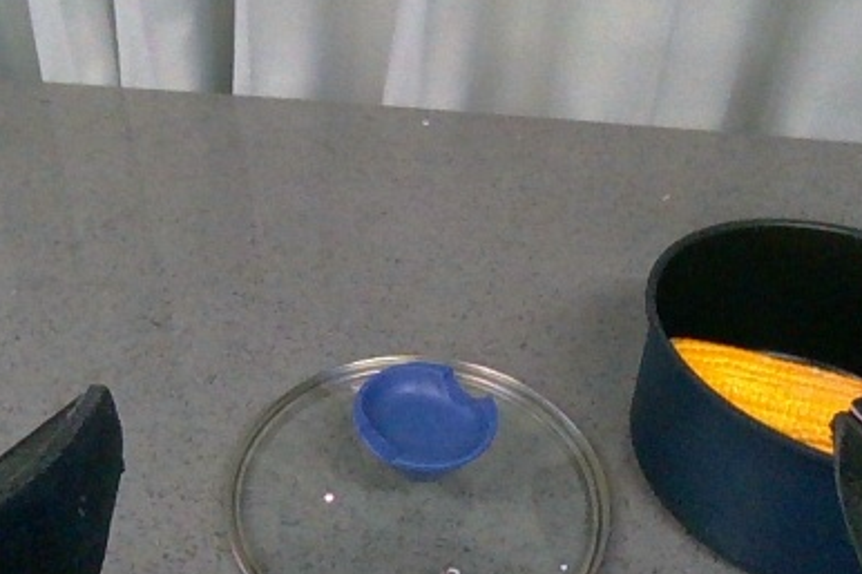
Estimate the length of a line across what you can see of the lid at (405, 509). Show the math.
Real size ≈ 16.6 cm
Edge pixels: (230, 494), (606, 528)
Size in pixels = √((606 − 230)² + (528 − 494)²) = 378 px
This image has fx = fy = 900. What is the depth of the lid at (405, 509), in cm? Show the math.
Depth = focal length × real size ÷ size in pixels = 900 × 16.6 ÷ 378 = 39.5 cm
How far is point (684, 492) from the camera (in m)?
0.381
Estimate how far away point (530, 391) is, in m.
0.452
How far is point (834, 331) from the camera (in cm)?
46.1
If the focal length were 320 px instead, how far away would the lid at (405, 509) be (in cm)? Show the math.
Depth = focal length × real size ÷ size in pixels = 320 × 16.6 ÷ 378 = 14.1 cm
